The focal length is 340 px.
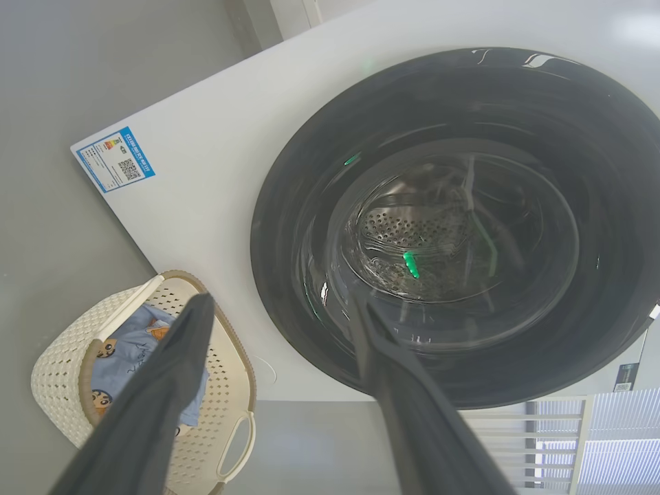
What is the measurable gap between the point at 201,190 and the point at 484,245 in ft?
1.225

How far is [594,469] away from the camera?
1842 mm

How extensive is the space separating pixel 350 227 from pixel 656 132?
0.304 meters

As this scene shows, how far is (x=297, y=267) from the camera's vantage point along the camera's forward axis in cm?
44.4

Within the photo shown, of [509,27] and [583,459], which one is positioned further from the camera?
[583,459]

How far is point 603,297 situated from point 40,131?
717mm

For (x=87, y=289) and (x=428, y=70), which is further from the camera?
(x=87, y=289)

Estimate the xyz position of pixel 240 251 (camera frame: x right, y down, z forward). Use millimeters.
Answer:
(-128, 6, 475)

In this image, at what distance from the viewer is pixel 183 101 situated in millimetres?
361

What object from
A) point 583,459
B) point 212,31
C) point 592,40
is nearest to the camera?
point 592,40

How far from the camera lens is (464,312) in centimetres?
51.3

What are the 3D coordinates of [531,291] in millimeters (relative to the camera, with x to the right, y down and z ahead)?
(250, 56, 456)

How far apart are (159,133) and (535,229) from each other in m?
0.459

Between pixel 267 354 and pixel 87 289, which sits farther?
pixel 267 354

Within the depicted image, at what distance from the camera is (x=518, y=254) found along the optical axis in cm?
44.9

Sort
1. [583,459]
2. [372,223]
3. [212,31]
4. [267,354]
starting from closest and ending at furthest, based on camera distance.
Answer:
[372,223]
[267,354]
[212,31]
[583,459]

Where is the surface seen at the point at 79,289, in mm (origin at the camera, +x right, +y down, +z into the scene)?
(-339, 58, 424)

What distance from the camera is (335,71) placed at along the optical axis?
329mm

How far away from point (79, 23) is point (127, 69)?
0.096 meters

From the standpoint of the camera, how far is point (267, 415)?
0.814 m

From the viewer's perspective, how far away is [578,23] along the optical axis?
0.943 ft

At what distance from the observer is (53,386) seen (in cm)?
31.5

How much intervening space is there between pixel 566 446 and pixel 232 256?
2032 mm
